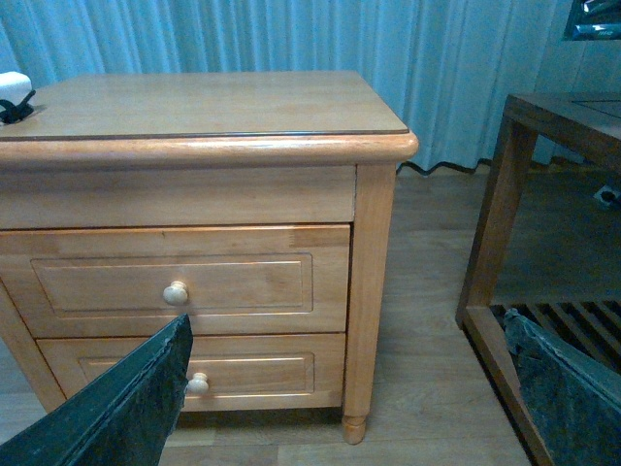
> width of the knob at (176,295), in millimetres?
About 24 millimetres.
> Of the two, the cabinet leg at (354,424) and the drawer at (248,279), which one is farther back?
The cabinet leg.
